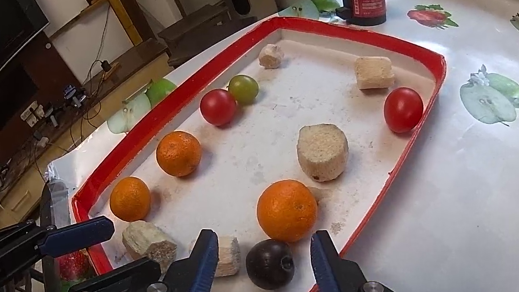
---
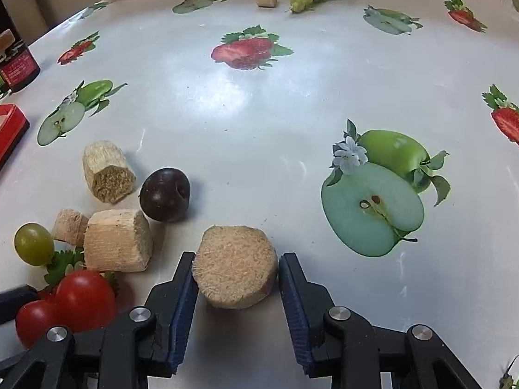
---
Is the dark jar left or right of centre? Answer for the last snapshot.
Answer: left
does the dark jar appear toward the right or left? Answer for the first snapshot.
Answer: right
